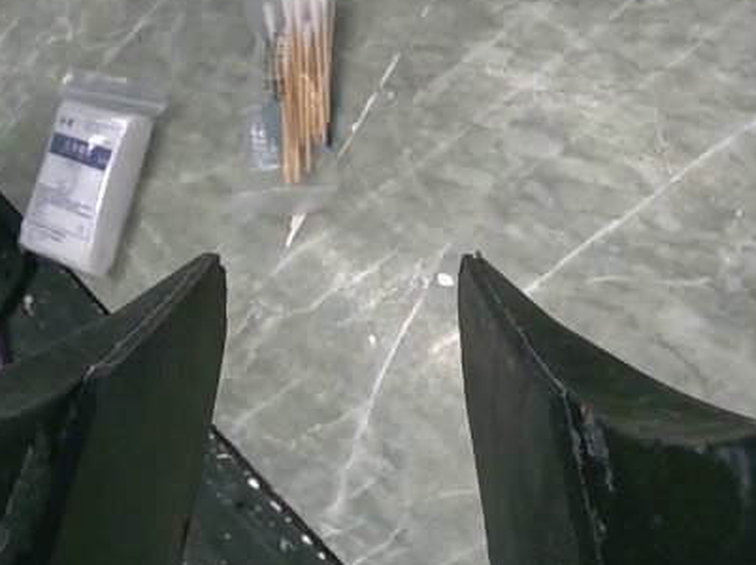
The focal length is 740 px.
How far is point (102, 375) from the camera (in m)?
0.09
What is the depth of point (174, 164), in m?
0.43
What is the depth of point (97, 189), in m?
0.43
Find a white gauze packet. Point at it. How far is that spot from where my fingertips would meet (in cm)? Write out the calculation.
Where the fingertips would meet: at (339, 270), depth ≈ 14.9 cm
White gauze packet: at (108, 115), depth ≈ 43.8 cm
Forward = object depth − fingertip depth = 43.8 − 14.9 = 28.9 cm
Right of the fingertips ≈ -14.7 cm
Down from the fingertips ≈ -5.6 cm
Straight-line distance = √(forward² + right² + down²) = √(28.9² + (-14.7)² + (-5.6)²) = 32.9 cm
